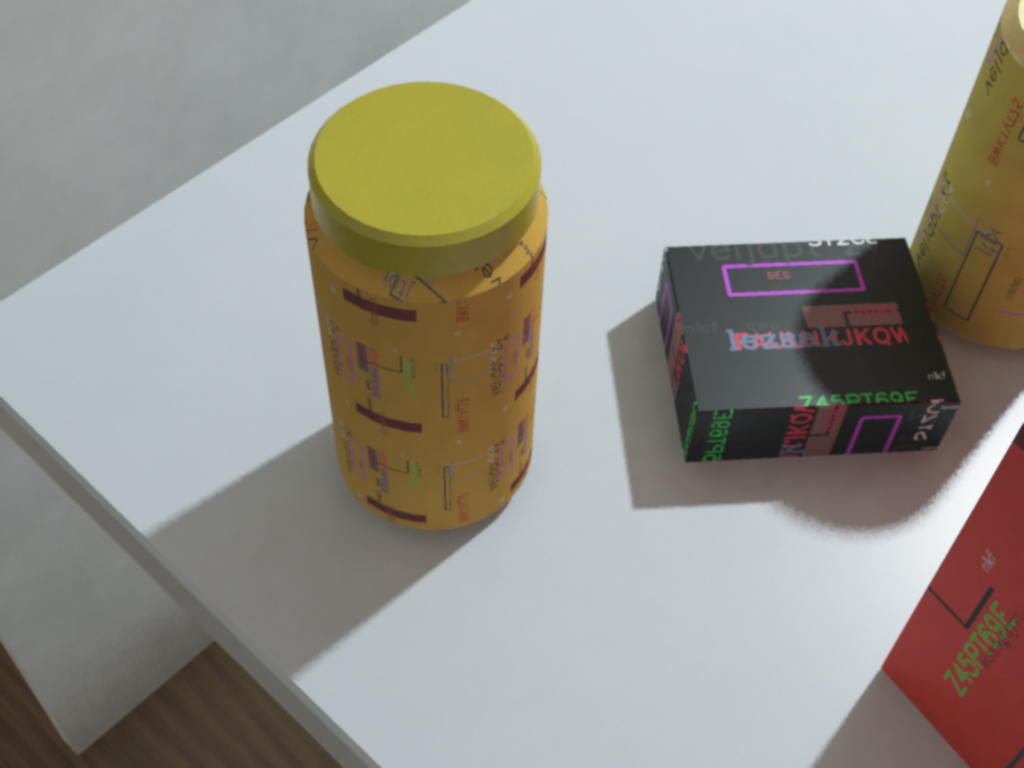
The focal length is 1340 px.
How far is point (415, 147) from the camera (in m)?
0.345
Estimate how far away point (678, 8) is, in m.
0.602
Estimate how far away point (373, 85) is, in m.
0.566
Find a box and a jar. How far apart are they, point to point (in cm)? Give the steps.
Box: pixel (802, 350), depth ≈ 44.9 cm
Jar: pixel (429, 297), depth ≈ 34.0 cm
Offset across the image ≈ 11.9 cm
Depth offset = 44.9 − 34.0 = 10.9 cm
Distance = √(offset across the image² + depth offset²) = √(11.9² + 10.9²) = 16.1 cm
